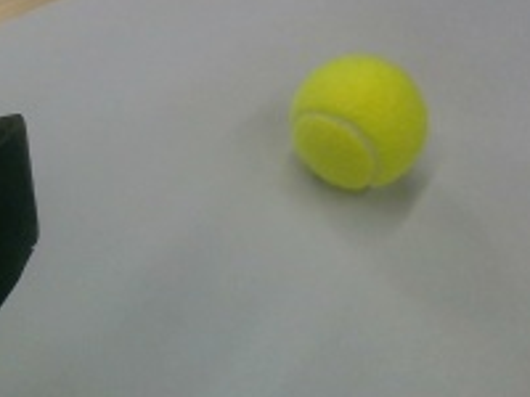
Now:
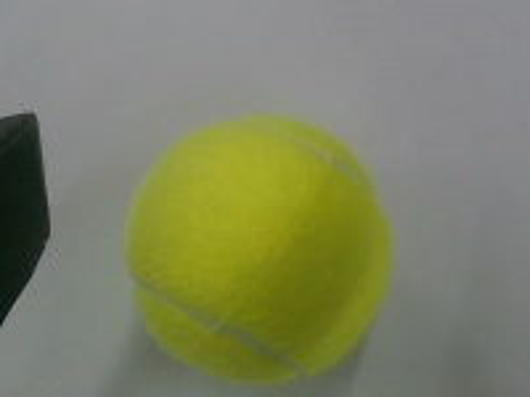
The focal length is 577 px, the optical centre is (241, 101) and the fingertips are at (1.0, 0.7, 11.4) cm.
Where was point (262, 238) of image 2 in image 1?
[368, 88]
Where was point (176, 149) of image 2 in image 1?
[323, 67]
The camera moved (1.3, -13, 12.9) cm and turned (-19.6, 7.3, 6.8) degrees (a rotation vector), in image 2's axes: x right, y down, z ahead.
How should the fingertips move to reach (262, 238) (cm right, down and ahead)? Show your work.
Same point in image 1: (368, 88)
Lens distortion: small
Corrected for the turn = (368, 88) rotated by (19.6, -7.3, -6.8) degrees = (284, -128)
Disparity in y = -128 - 238 = -366 px
Pixels from centre = -128 - 101 = -229 px
Depth = (focal length * move down - pixels from centre * move ahead) / disparity = (577 * (-13) - (-229) * 12.9) / (-366) = (-7501 - (-2954.1)) / (-366) = -4546.9 / (-366) = 12.4 cm
Right of the camera = (x - centre x) * depth / focal length = (262 - 241) * 12.4 / 577 = 0.5 cm
Down from the camera = (y - centre y) * depth / focal length = (238 - 101) * 12.4 / 577 = 2.9 cm
From the fingertips = (right, down, depth) - fingertips = (0.5, 2.9, 12.4) - (1.0, 0.7, 11.4) = (-0.5, 2.2, 1.0) cm
Is that point where the fingertips would close? no
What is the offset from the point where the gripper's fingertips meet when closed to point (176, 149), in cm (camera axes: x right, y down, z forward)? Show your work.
Same point in image 1: (323, 67)
Lens distortion: small
Corrected for the turn = (323, 67) rotated by (19.6, -7.3, -6.8) degrees = (235, -148)
Disparity in y = -148 - 149 = -297 px
Pixels from centre = -148 - 101 = -249 px
Depth = (focal length * move down - pixels from centre * move ahead) / disparity = (577 * (-13) - (-249) * 12.9) / (-297) = (-7501 - (-3212.1)) / (-297) = -4288.9 / (-297) = 14.4 cm
Right of the camera = (x - centre x) * depth / focal length = (176 - 241) * 14.4 / 577 = -1.6 cm
Down from the camera = (y - centre y) * depth / focal length = (149 - 101) * 14.4 / 577 = 1.2 cm
From the fingertips = (right, down, depth) - fingertips = (-1.6, 1.2, 14.4) - (1.0, 0.7, 11.4) = (-2.6, 0.5, 3.0) cm
Is that point where the fingertips would close? no
